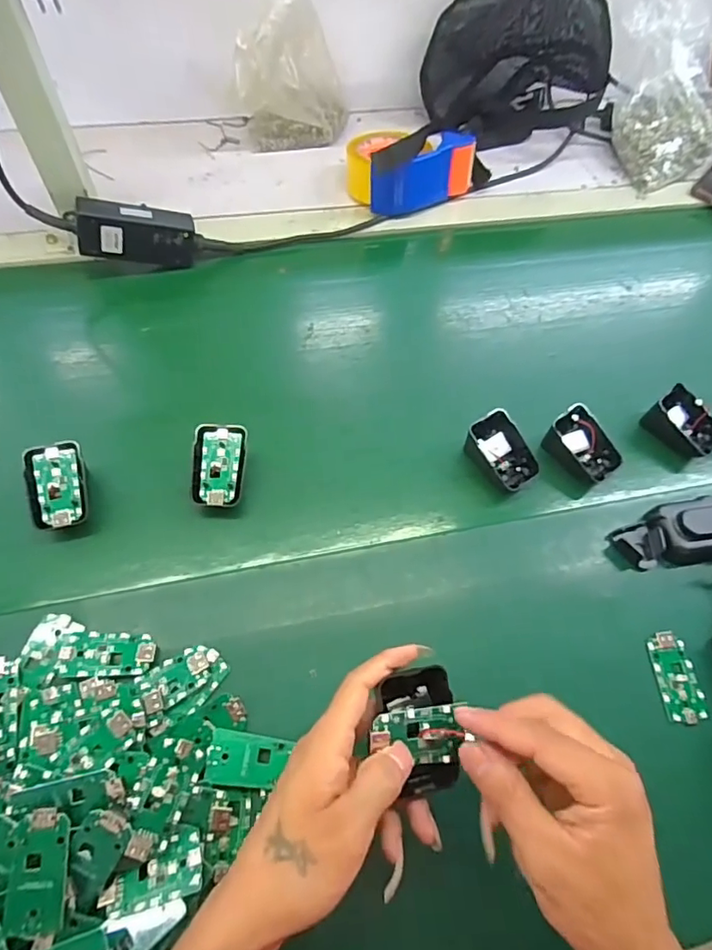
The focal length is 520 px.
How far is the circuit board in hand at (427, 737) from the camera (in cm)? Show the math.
Edge pixels: (368, 743), (472, 736)
Physical span ≈ 5.9 cm
Apparent span = √((472 - 368)² + (743 - 736)²) = 104 px
Distance = focal length × physical span / apparent span = 520 × 5.9 / 104 = 29.5 cm
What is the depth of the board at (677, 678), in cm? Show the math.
Edge pixels: (657, 631), (694, 726)
Physical span ≈ 7.8 cm
Apparent span = √((694 - 657)² + (726 - 631)²) = 102 px
Distance = focal length × physical span / apparent span = 520 × 7.8 / 102 = 39.8 cm
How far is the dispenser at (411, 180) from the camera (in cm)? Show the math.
Edge pixels: (346, 174), (472, 174)
Physical span ≈ 15.8 cm
Apparent span = 472 - 346 = 126 px
Distance = focal length × physical span / apparent span = 520 × 15.8 / 126 = 65.2 cm
